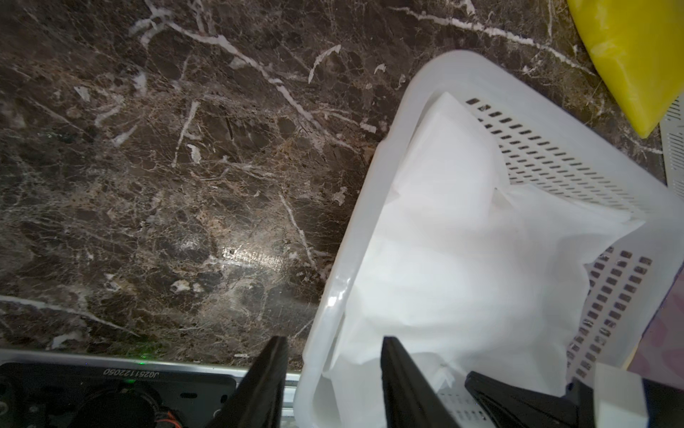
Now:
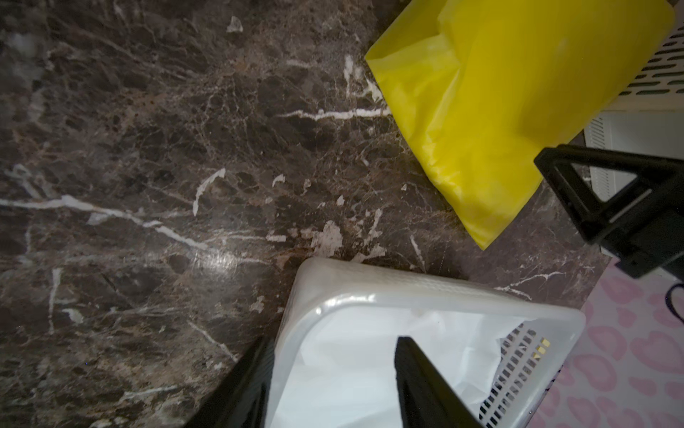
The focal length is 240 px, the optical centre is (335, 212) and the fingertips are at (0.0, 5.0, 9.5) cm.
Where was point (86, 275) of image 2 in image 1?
[215, 116]
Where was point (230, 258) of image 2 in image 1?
[327, 136]
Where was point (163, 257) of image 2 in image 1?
[275, 117]
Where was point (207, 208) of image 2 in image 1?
[320, 79]
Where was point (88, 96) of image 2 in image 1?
out of view
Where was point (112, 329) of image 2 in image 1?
[218, 179]
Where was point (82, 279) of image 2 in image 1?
[210, 118]
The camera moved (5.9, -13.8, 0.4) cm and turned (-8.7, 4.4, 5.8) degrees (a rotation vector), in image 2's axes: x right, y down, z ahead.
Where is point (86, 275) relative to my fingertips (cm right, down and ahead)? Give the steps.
In image 1: (215, 116)
Lens distortion: small
Without the rotation = (215, 116) rotated by (8.7, -4.4, -5.8) degrees = (168, 81)
Parallax in y = 81 - 275 = -194 px
Pixels from centre = 81 - 212 = -131 px
Depth = (focal length × move down - pixels from centre × move ahead) / parallax = (240 × (-13.8) - (-131) × 0.4) / (-194) = (-3312 - (-52.4)) / (-194) = -3259.6 / (-194) = 16.8 cm
Right of the camera ≈ -17.5 cm
Down from the camera ≈ 4.1 cm
Offset = (right, down, depth) - fingertips = (-17.5, 4.1, 16.8) - (0.0, 5.0, 9.5) = (-17.5, -0.9, 7.3) cm
Between the fingers? no
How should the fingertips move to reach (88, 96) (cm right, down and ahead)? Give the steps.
In image 1: out of view, so can't triangulate
Depth by eye ≈ 14.6 cm
Right of the camera ≈ -15.1 cm
Down from the camera ≈ -6.7 cm
Offset = (right, down, depth) - fingertips = (-15.1, -6.7, 14.6) - (0.0, 5.0, 9.5) = (-15.1, -11.7, 5.1) cm
Between the fingers? no
